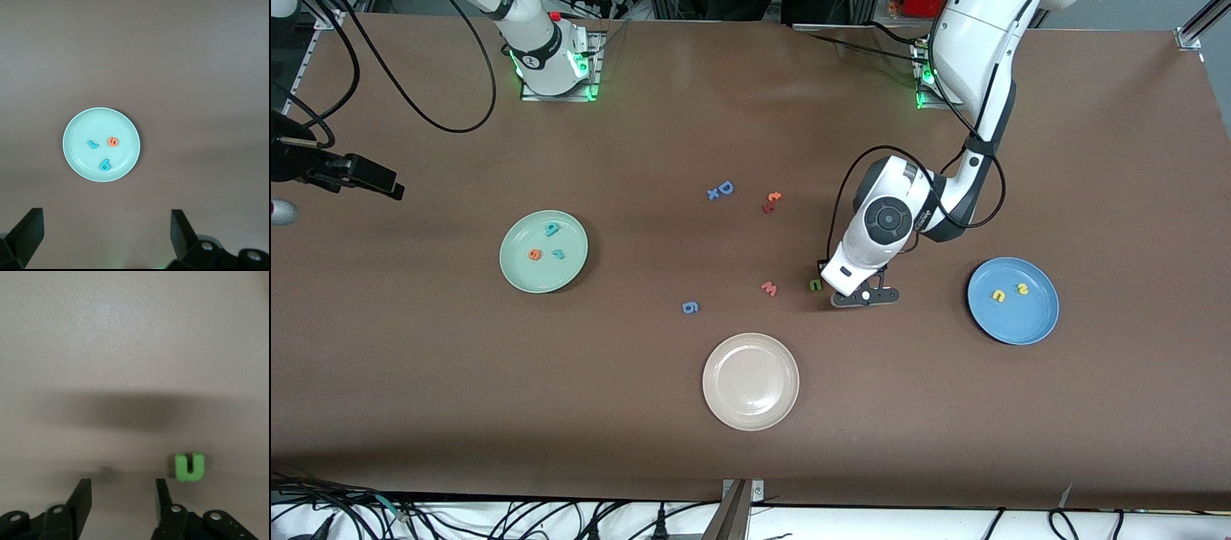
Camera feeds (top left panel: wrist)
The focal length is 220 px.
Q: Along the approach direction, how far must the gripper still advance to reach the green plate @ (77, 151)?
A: approximately 0.415 m
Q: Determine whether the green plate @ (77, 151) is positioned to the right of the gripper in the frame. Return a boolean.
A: false
